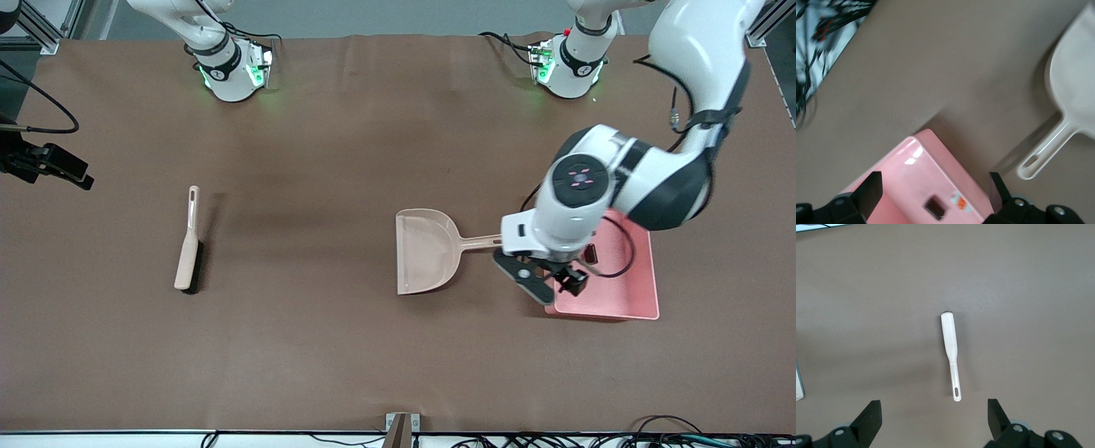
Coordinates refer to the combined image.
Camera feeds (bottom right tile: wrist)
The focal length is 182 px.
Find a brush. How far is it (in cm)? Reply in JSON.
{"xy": [950, 346], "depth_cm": 56.7}
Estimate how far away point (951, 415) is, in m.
0.64
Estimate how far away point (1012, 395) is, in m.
0.63
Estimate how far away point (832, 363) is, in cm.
62.5
